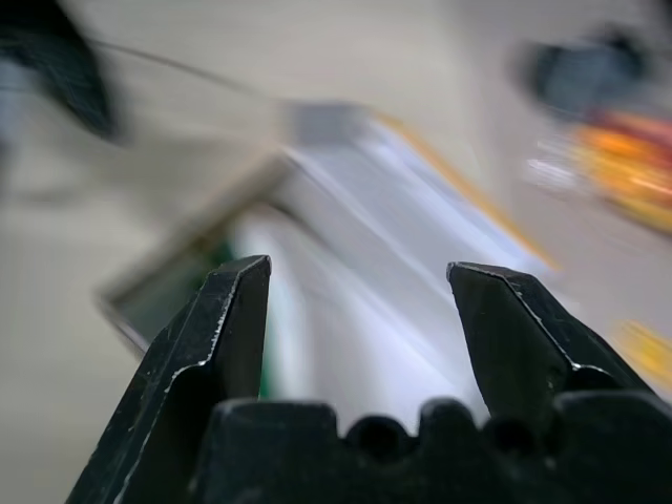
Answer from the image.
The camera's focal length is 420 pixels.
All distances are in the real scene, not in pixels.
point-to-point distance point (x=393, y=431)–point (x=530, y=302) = 3.3 centimeters
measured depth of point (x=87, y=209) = 27.3 centimeters
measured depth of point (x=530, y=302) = 7.2 centimeters
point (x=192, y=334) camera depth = 6.5 centimeters
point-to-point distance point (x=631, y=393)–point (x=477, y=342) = 3.5 centimeters
